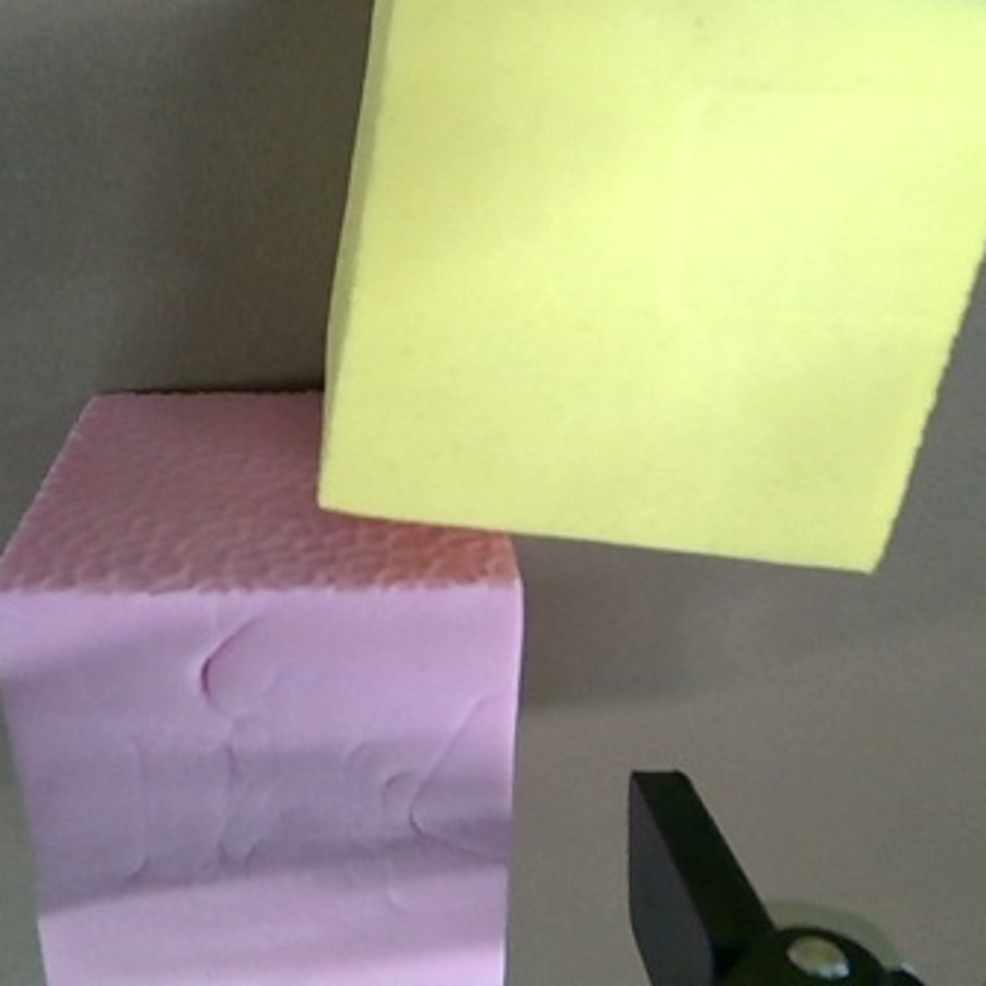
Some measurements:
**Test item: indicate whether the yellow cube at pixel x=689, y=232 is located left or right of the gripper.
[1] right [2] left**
[1]

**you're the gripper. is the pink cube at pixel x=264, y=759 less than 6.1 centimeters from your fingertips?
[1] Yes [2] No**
[1]

